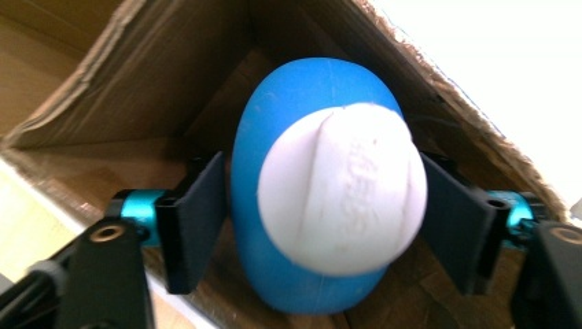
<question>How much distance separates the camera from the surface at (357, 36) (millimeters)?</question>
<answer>93mm</answer>
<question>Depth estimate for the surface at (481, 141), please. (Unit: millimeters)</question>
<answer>89mm</answer>
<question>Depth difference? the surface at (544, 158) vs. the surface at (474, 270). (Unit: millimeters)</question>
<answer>188mm</answer>
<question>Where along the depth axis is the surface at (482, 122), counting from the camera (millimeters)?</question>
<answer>83mm</answer>
